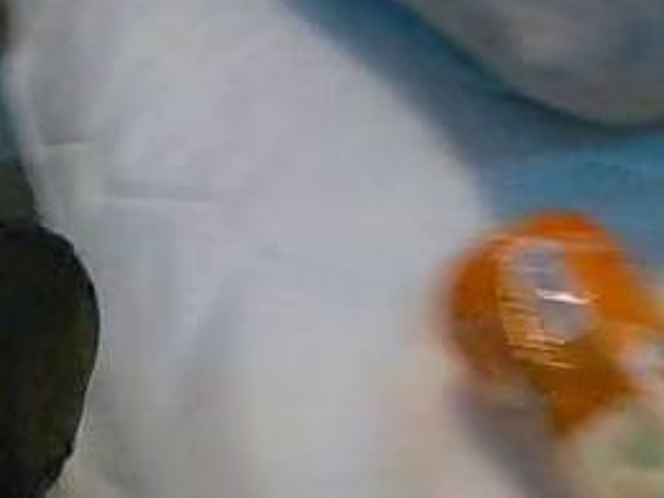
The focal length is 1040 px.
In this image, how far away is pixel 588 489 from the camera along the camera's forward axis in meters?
0.251

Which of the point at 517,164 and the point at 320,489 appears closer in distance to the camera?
the point at 320,489

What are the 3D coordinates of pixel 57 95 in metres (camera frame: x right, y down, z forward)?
(-0.145, -0.081, 0.543)

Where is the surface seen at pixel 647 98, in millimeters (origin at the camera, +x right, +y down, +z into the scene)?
(101, -48, 323)

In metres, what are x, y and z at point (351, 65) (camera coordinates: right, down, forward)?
(0.009, -0.080, 0.445)

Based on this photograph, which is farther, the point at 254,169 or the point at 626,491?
the point at 254,169

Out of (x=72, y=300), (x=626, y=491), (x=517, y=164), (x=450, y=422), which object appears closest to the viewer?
(x=72, y=300)

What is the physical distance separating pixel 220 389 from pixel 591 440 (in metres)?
0.142

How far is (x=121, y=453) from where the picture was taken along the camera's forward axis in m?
0.386

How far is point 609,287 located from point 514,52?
93 millimetres

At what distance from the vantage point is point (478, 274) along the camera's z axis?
0.280m

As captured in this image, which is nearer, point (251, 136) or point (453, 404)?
point (453, 404)

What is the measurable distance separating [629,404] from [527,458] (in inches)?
2.11

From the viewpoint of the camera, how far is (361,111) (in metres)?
0.422

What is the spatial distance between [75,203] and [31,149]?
0.337 feet

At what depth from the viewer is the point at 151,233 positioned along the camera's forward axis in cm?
41.8

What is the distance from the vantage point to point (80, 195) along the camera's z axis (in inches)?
18.94

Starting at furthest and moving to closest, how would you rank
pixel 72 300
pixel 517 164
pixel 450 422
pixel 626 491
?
pixel 517 164, pixel 450 422, pixel 626 491, pixel 72 300

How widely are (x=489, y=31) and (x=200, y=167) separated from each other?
14.7 centimetres

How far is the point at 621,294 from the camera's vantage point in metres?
0.262

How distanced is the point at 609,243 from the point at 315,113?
0.597ft

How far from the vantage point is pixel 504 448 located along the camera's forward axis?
0.978ft

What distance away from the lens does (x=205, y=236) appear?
39.9 cm
